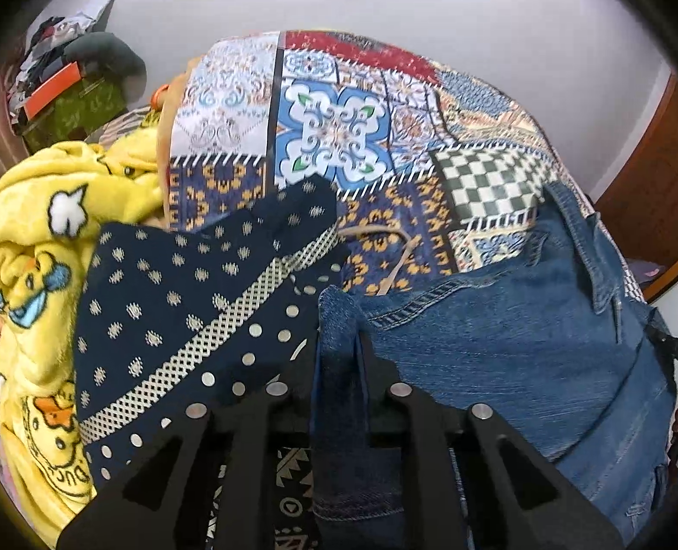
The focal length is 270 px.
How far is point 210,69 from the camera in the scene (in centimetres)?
20.1

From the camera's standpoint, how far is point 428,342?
0.139m

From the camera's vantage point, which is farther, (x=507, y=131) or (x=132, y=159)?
(x=507, y=131)

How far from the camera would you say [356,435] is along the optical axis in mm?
92

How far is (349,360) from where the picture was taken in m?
0.104

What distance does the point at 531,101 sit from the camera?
88.1 centimetres

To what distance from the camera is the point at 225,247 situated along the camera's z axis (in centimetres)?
19.2

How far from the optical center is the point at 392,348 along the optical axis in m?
0.137

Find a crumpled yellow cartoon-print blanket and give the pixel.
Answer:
[40,270]

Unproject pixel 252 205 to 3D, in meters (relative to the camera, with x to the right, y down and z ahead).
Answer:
(-0.072, -0.058, 0.208)

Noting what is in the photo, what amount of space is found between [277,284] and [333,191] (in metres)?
0.101

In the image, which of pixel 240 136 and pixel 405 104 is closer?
pixel 240 136

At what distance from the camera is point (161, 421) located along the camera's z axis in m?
0.107

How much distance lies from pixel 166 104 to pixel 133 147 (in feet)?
0.184

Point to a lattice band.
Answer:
[203, 341]

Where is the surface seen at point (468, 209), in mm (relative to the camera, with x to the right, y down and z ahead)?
(117, -59, 214)

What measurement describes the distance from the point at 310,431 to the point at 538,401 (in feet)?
0.412

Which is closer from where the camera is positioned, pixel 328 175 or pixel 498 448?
pixel 498 448

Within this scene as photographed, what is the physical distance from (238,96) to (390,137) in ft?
0.579
